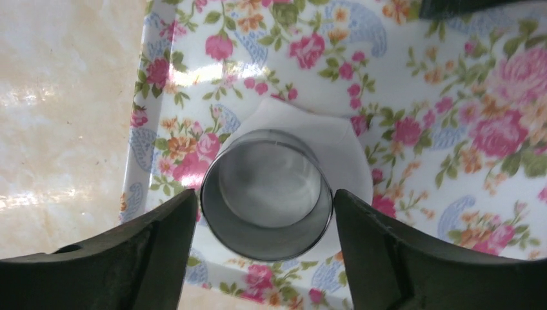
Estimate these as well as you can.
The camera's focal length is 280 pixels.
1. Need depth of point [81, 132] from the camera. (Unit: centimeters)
18.2 cm
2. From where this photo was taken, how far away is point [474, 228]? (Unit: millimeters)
184 mm
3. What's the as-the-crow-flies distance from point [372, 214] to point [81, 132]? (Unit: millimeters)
185 mm
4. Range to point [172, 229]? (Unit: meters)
0.109 m
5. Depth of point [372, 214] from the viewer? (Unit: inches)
4.2 in
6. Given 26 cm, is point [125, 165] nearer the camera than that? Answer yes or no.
Yes
